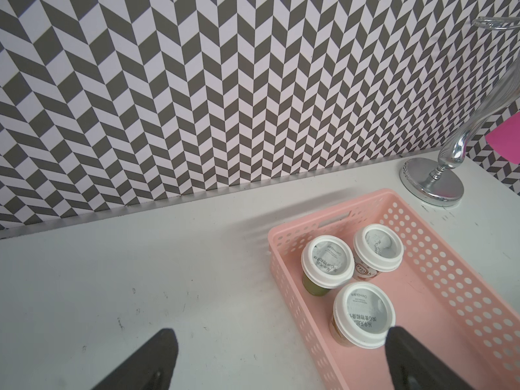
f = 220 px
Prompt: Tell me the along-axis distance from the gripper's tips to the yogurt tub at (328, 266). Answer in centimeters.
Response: 17.3 cm

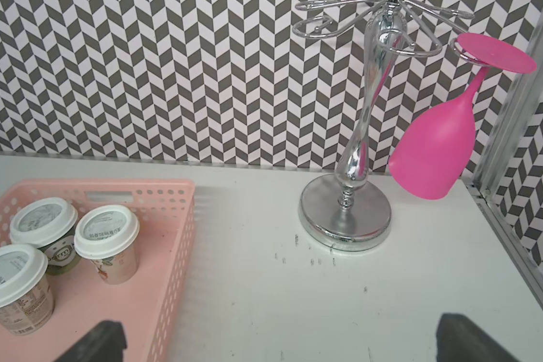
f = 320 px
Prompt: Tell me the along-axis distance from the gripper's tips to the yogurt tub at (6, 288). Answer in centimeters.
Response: 16.6 cm

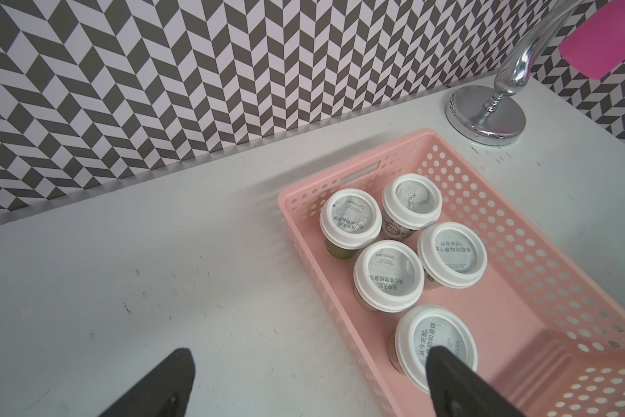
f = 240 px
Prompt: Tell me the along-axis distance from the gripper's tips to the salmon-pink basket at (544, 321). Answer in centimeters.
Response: 15.3 cm

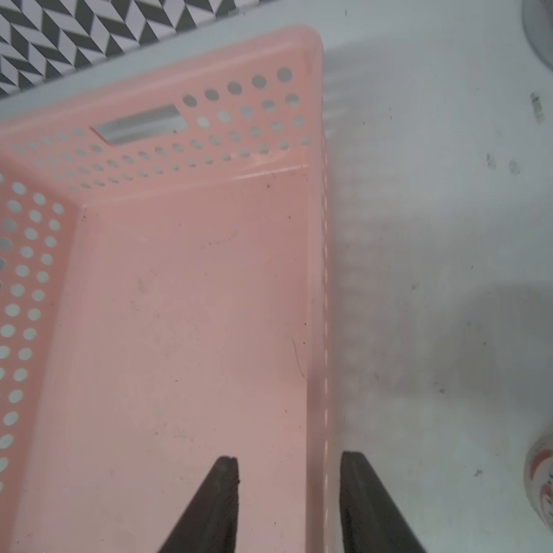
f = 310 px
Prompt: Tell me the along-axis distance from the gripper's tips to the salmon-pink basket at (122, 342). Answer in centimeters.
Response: 12.8 cm

